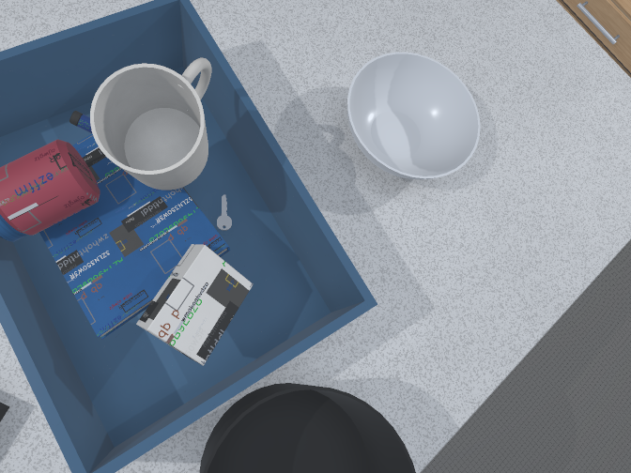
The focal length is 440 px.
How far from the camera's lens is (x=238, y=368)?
1.645ft

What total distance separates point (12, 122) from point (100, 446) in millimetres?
376

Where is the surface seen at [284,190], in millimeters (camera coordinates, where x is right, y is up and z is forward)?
(-35, 50, 484)

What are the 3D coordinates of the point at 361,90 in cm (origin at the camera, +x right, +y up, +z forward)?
(6.3, 19.9, 61.0)

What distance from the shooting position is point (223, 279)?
1.369ft

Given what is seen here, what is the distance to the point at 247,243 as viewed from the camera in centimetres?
54.3

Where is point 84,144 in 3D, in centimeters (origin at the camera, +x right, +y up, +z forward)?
(-26.0, 10.3, 47.8)

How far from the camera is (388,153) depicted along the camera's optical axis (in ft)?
2.06

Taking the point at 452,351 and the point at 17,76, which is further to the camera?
the point at 452,351

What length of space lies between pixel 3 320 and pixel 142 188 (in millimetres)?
179

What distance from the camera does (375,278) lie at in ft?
1.89

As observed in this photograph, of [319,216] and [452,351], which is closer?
[319,216]

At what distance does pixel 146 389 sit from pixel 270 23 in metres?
0.52

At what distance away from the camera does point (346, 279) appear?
45.1cm

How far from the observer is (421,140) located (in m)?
0.65

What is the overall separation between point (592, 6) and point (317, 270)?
1.37m

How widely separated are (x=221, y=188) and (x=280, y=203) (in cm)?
9.1

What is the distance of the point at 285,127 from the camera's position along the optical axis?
0.60 meters

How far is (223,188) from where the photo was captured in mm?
554

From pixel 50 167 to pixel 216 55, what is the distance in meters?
0.21
